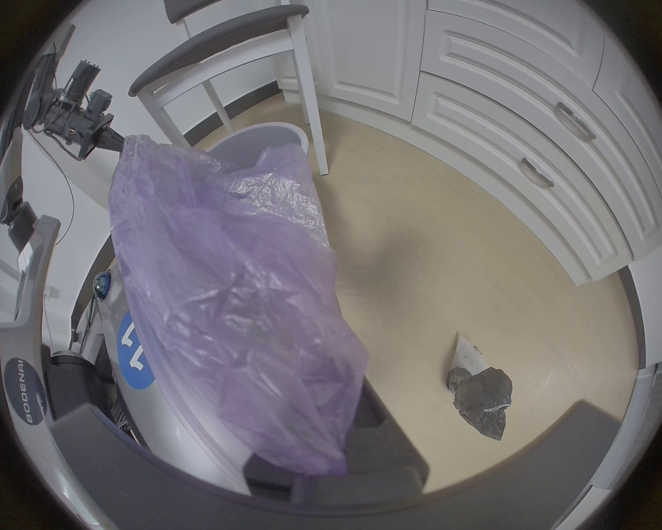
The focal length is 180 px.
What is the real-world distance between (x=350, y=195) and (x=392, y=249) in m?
0.196

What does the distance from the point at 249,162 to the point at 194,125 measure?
3.199 feet

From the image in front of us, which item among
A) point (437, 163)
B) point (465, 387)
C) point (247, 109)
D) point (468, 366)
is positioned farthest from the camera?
point (247, 109)

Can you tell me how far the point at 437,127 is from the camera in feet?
1.345

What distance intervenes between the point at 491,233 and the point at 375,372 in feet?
1.554

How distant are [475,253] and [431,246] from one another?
126mm

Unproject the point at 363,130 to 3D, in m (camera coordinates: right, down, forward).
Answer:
(0.128, -0.525, 0.594)

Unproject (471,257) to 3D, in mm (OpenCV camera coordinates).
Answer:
(349, -19, 373)

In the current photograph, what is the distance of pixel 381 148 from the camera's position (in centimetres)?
54.4

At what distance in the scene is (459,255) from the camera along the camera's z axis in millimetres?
380

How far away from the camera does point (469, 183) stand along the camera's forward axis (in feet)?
1.488

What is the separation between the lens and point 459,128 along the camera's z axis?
1.182 ft

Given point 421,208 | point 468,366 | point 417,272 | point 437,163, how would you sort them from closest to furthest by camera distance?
point 468,366
point 417,272
point 421,208
point 437,163

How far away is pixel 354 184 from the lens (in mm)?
492

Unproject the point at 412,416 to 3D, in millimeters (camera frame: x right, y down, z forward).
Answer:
(164, 302, 270)

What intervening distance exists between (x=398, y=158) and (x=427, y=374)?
61.2 centimetres

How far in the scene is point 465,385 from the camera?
20.5 centimetres

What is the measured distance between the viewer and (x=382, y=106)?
1.582 feet

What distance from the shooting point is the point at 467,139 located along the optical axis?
0.365 metres

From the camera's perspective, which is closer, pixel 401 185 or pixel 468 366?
pixel 468 366

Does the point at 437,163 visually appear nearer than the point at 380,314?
No

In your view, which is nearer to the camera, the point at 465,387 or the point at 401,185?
the point at 465,387

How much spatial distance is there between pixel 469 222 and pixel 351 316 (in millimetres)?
408
